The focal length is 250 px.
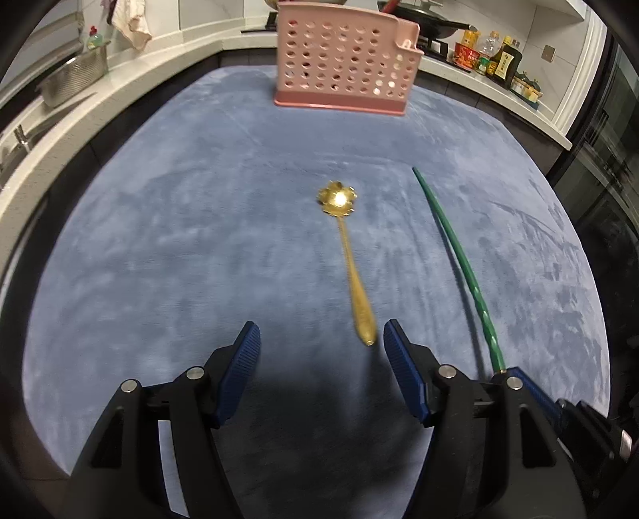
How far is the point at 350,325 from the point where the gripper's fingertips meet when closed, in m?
0.021

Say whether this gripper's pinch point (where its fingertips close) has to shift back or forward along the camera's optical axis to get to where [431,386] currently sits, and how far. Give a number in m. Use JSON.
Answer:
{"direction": "back", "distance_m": 0.060}

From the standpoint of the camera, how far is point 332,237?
171 millimetres

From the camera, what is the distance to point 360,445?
104mm

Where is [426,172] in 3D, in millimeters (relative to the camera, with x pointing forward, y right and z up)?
(227, 110, 90)

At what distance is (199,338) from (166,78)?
0.502 meters

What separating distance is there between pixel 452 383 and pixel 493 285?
0.140 metres

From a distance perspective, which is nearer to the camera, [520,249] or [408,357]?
[408,357]

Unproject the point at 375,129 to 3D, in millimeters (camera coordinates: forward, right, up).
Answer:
(261, 66, 155)

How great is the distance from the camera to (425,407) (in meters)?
0.063

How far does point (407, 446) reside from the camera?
0.103 metres

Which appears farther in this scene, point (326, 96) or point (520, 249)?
point (326, 96)

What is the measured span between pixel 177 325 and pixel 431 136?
0.345m

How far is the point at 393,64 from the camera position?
225mm

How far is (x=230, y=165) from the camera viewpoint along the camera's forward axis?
0.664 feet

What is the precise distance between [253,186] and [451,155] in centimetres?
23.8

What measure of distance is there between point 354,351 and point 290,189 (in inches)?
5.15

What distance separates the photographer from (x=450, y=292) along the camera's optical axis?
0.517 feet

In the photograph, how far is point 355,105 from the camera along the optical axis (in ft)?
0.915

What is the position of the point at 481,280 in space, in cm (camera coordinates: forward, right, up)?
(16.6, 12.9, -1.7)

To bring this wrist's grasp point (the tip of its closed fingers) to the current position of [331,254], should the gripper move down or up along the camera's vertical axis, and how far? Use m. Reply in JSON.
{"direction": "up", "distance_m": 0.037}

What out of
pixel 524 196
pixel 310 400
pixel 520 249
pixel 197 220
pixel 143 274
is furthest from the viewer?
pixel 524 196

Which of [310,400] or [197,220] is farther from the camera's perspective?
[197,220]

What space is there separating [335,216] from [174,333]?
0.137m

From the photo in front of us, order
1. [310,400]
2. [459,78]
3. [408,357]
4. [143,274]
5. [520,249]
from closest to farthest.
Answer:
[408,357] → [310,400] → [143,274] → [520,249] → [459,78]

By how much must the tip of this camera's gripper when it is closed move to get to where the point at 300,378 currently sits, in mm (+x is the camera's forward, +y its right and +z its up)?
(-8, -11, -30)

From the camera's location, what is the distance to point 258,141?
22.5cm
